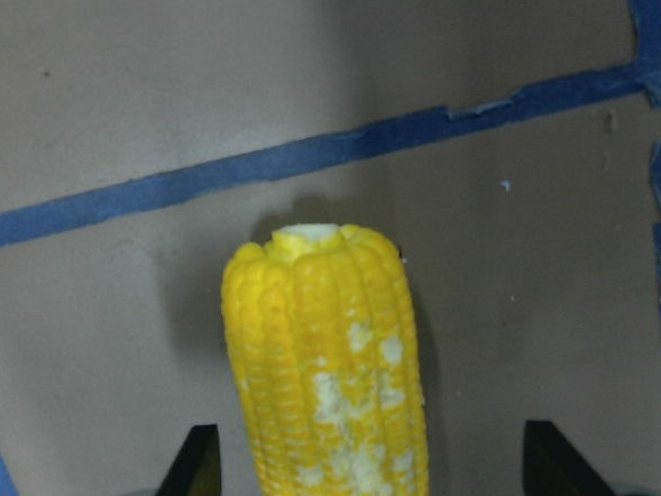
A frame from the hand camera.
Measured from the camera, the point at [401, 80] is 152 millimetres away.
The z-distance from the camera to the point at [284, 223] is 162 millimetres.
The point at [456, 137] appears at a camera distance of 157 millimetres.
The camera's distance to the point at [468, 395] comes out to 179 millimetres.
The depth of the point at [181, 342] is 170 millimetres.
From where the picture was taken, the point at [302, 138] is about 156 millimetres away.
